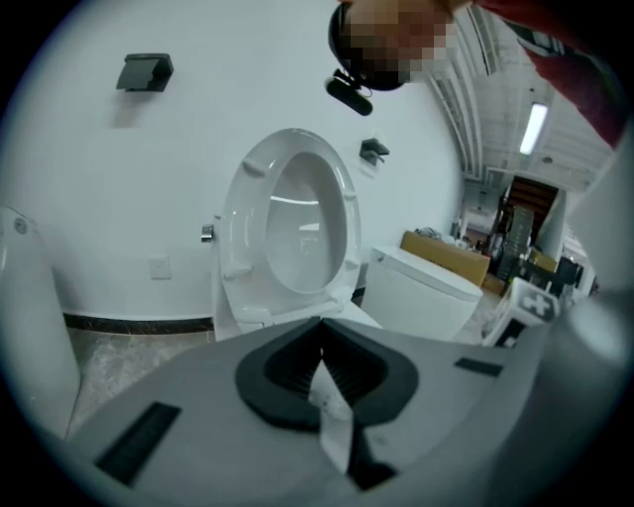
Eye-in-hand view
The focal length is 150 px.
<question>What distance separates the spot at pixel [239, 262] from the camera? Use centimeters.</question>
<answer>24</answer>
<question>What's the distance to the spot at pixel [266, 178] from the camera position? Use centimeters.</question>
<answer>25</answer>
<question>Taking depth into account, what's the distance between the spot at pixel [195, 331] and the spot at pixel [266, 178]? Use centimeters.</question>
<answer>78</answer>
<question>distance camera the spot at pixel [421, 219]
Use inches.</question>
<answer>59</answer>
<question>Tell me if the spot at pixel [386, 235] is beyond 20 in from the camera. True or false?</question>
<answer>True</answer>
